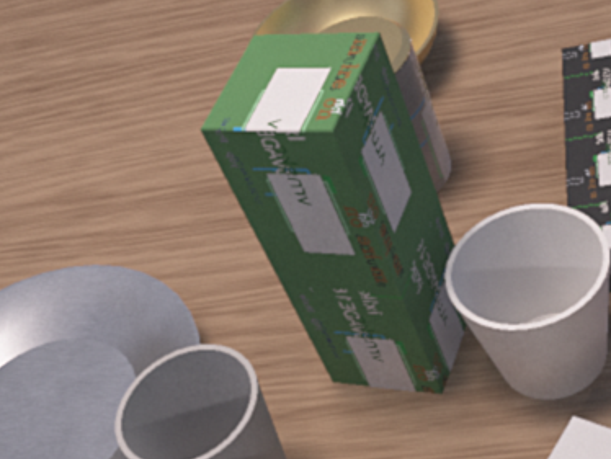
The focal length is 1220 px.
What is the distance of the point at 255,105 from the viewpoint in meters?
0.573

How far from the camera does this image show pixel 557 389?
0.641 metres

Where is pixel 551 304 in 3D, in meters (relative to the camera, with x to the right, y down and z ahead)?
(0.139, 0.042, 0.682)

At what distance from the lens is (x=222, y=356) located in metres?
0.632

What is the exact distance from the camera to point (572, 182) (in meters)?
0.704

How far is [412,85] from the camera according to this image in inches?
28.84

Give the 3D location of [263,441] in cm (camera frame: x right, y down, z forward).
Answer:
(-2.1, 10.7, 61.2)

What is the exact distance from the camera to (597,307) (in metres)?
0.603

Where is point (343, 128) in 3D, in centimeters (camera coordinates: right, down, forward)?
(1.7, -4.6, 55.3)

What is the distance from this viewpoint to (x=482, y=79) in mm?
855

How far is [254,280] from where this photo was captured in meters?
0.791

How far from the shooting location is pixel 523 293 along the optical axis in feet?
2.221
